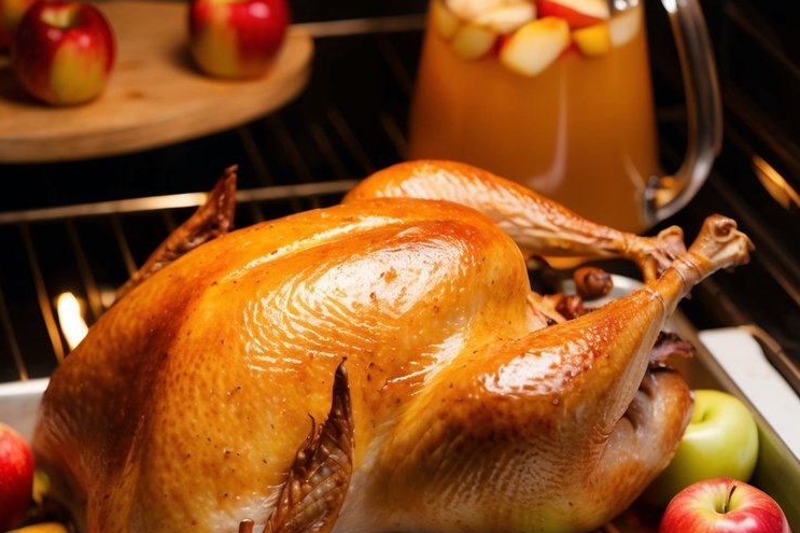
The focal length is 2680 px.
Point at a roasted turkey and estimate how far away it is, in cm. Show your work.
Pixel: (358, 407)
Edge pixels: (65, 502), (745, 255)
Size in pixels = √((745 − 65)² + (502 − 255)²) = 723 px
Real size ≈ 41.5 cm
Distance = focal length × real size / size in pixels = 2680 × 41.5 / 723 = 153.8 cm
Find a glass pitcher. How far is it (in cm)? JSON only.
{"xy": [552, 39], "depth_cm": 181.1}
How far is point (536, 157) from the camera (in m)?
1.856
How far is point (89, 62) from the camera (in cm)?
190.5
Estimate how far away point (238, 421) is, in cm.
149.9
